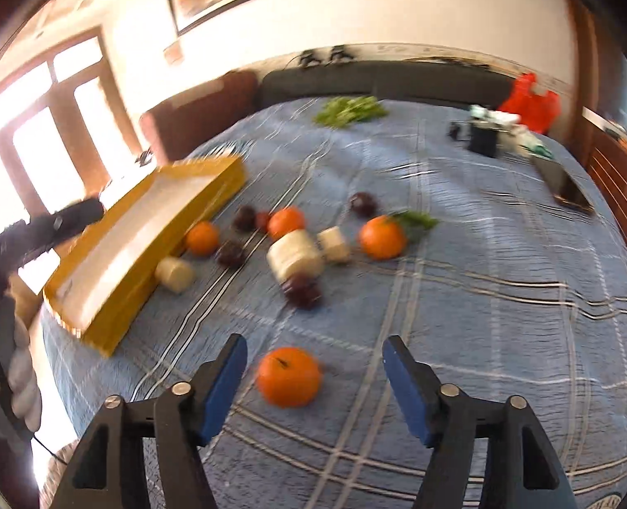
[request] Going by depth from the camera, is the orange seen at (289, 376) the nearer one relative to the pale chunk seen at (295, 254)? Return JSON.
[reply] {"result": true}
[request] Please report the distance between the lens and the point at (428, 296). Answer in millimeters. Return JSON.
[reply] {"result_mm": 174}
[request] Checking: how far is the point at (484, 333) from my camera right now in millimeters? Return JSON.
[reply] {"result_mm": 143}
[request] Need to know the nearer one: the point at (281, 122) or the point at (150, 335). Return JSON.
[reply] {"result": "point at (150, 335)"}
